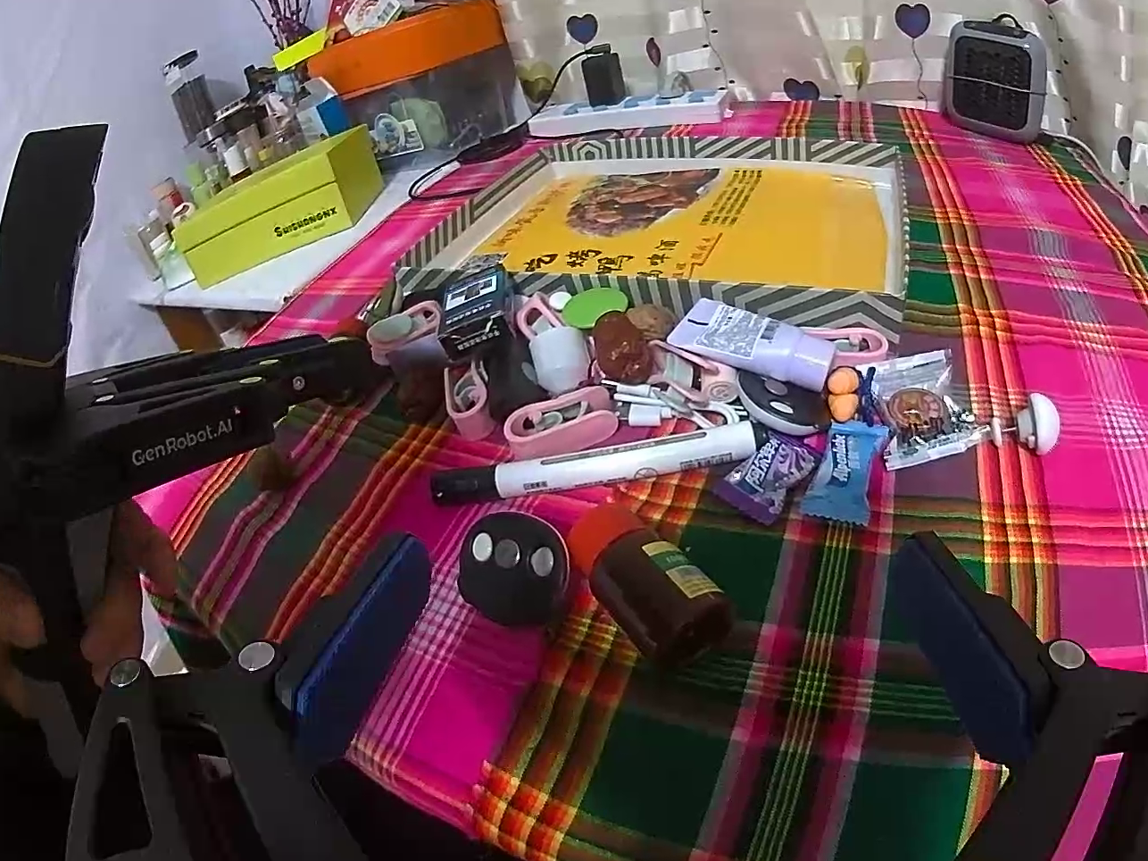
Do you think the lavender tube or the red-capped brown bottle is closer to the camera?
=> the red-capped brown bottle
Using depth, how far is the small grey heater at (996, 79) from the white marker at (607, 469)? A rough figure will do.
=> 574mm
What would a ruler say the lavender tube is, lengthwise? A rough figure will do.
=> 69mm
Depth of the power strip from the viewer? A rough figure will do.
=> 609mm
Who's farther from the camera here, the white marker or the small grey heater?
=> the small grey heater
how far is the power strip at (628, 111) from the red-capped brown bottle at (651, 585) in real life
A rough figure will do.
=> 599mm
